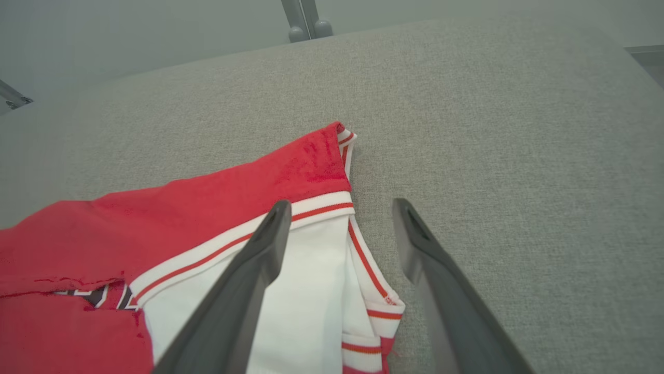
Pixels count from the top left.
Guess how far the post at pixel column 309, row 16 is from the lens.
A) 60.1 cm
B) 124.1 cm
A) 60.1 cm
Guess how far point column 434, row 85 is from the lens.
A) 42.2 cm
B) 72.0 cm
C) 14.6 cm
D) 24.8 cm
D) 24.8 cm
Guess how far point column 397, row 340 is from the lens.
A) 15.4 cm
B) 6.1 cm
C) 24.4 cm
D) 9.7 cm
A) 15.4 cm
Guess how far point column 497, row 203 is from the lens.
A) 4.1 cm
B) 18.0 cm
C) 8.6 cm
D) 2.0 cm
B) 18.0 cm
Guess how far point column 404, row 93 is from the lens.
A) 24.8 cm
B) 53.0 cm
A) 24.8 cm
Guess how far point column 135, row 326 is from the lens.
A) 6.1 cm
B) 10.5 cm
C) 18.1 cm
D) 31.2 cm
C) 18.1 cm
